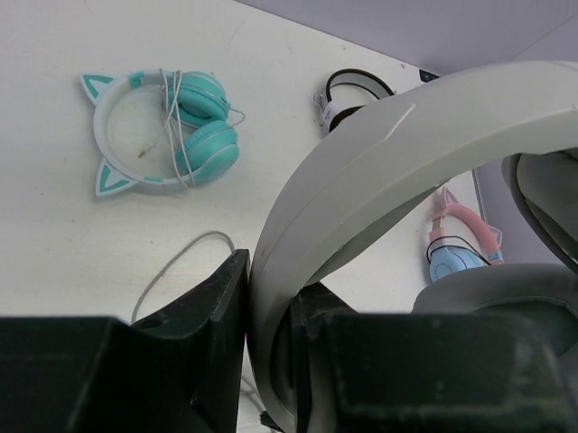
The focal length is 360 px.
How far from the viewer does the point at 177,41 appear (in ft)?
1.84

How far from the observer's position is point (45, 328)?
3.3 cm

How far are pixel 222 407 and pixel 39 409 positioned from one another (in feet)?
0.14

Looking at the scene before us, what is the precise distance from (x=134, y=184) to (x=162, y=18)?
300 millimetres

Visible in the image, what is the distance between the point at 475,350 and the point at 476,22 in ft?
2.85

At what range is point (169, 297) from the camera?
45.5cm

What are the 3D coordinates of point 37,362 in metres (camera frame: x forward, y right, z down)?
(0.031, -0.022, 0.013)

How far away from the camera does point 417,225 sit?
0.67m

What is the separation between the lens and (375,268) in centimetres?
60.5

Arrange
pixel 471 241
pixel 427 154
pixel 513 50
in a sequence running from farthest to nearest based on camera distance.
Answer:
pixel 513 50 > pixel 471 241 > pixel 427 154

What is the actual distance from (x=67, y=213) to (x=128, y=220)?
7.0 centimetres

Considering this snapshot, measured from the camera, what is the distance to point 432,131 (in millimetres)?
77

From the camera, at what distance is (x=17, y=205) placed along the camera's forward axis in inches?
16.19

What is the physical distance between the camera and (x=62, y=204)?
0.43 m

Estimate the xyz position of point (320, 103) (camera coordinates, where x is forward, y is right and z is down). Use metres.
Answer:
(0.640, 0.069, -0.211)

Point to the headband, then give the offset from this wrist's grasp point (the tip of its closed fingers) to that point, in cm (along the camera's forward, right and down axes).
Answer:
(397, 144), offset (-6.9, 3.2, -3.4)

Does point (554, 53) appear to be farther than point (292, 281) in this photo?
Yes

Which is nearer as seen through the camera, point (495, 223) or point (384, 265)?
point (384, 265)
